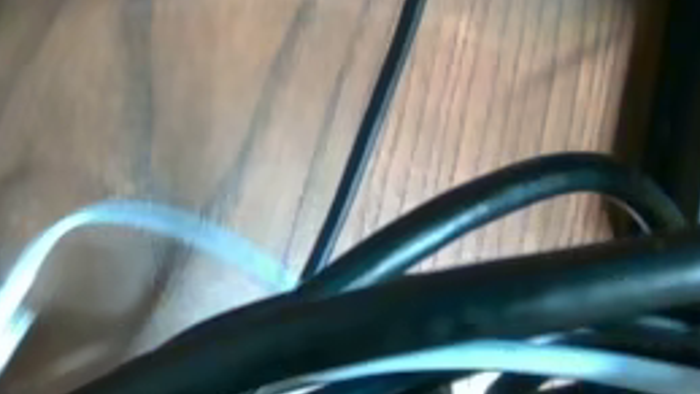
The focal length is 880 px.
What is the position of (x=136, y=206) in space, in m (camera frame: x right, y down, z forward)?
(-0.056, 0.002, 0.226)

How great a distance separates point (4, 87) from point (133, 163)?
3.9 cm

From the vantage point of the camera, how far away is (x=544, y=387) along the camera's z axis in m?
0.108

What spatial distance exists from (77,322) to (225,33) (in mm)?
92

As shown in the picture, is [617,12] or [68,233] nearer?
[68,233]

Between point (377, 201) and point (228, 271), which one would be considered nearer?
point (228, 271)

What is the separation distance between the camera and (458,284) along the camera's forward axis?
84 mm

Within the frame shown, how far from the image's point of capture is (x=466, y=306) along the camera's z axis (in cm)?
8.4

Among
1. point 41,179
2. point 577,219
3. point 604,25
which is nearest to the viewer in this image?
point 41,179

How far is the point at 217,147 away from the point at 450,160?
82 mm

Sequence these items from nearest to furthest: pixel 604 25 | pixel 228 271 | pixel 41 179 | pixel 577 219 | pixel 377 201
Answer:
pixel 41 179, pixel 228 271, pixel 377 201, pixel 577 219, pixel 604 25

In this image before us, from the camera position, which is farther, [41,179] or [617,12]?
[617,12]

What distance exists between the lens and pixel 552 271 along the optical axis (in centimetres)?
8.4

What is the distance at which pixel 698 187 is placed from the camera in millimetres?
314

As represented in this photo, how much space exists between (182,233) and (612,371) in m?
0.151

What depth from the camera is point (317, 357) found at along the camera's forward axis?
0.086 m

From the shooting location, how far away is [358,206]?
0.267 m

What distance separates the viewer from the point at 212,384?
3.44 inches

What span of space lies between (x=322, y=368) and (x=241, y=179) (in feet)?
0.532

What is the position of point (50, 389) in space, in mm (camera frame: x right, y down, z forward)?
(-74, 48, 206)

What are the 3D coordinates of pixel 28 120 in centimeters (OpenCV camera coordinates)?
(-8.1, -2.0, 21.2)

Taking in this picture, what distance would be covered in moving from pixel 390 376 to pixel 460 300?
2.0 centimetres

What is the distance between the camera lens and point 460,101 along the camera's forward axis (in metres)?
0.296
